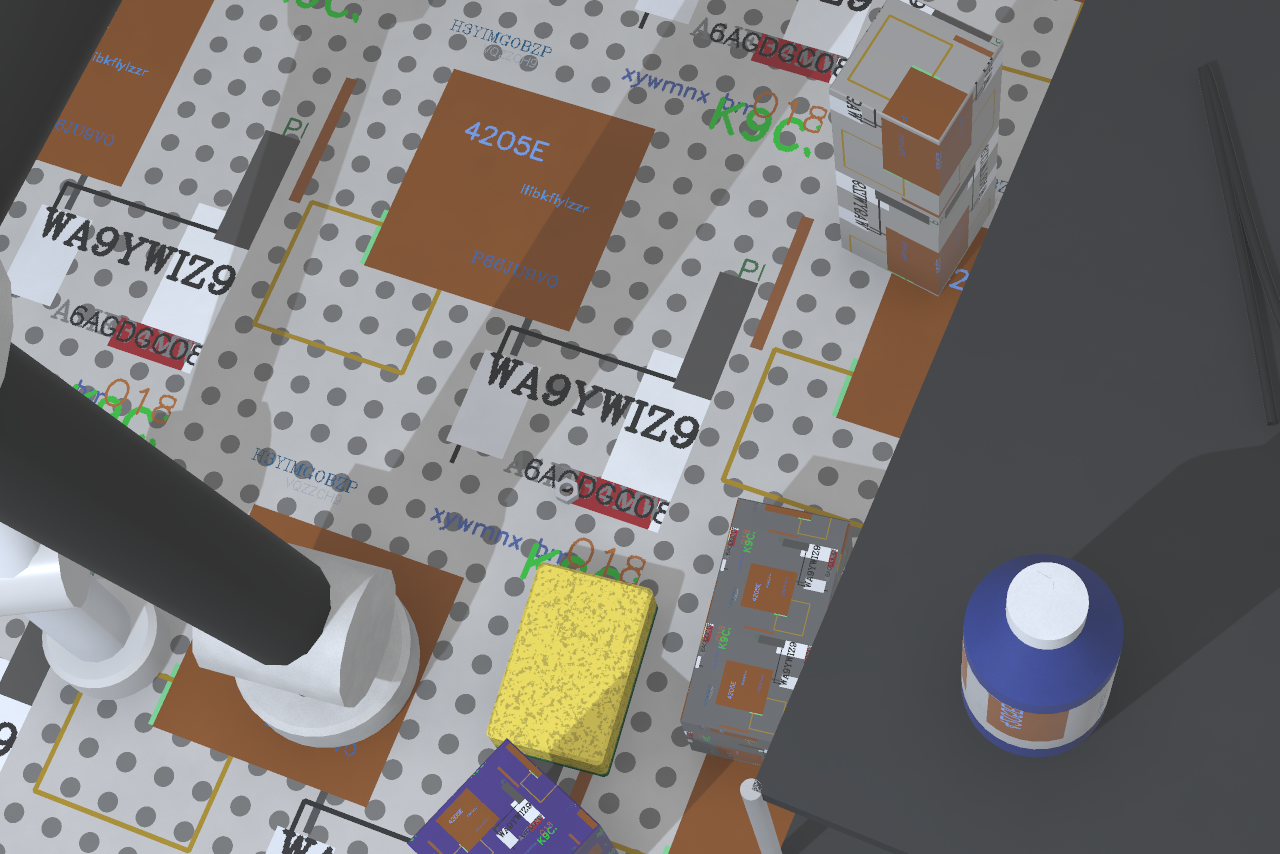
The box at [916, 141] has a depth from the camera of 1274 millimetres.
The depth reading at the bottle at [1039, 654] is 905 millimetres.
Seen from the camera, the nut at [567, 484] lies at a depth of 1425 millimetres.
